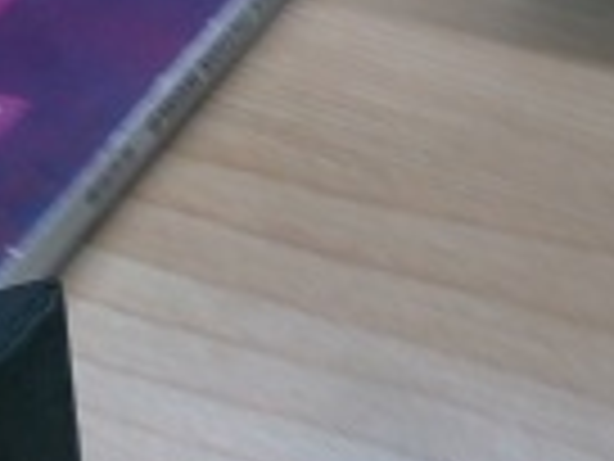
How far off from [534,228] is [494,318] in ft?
0.058

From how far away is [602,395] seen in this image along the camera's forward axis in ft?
0.431

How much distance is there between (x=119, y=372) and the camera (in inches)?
5.65

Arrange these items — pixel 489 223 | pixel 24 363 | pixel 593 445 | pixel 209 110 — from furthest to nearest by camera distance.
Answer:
pixel 209 110 > pixel 489 223 > pixel 593 445 > pixel 24 363

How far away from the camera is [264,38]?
183mm

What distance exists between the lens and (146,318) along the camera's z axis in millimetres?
149

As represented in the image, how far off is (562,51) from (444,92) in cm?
2.3

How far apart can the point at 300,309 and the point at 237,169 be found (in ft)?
0.099

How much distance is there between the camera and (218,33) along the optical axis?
0.563ft

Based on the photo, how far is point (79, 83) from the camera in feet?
0.550

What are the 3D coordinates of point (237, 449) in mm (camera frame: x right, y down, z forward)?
(-9, 30, 134)

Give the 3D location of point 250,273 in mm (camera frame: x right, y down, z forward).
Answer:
(-8, 7, 151)

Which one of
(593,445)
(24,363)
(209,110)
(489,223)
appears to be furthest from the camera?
(209,110)

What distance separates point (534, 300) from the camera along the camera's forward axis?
14.2 centimetres

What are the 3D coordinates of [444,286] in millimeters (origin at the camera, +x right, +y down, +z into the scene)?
(21, 8, 145)

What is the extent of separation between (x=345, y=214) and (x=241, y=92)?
0.110 feet

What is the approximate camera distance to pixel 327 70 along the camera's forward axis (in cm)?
17.6

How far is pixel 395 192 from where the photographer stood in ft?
0.516

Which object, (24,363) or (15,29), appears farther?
(15,29)

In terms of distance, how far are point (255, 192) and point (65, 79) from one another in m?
0.038

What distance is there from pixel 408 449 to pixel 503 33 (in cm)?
8.2

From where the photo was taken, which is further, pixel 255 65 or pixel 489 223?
pixel 255 65

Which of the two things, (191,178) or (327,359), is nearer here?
(327,359)
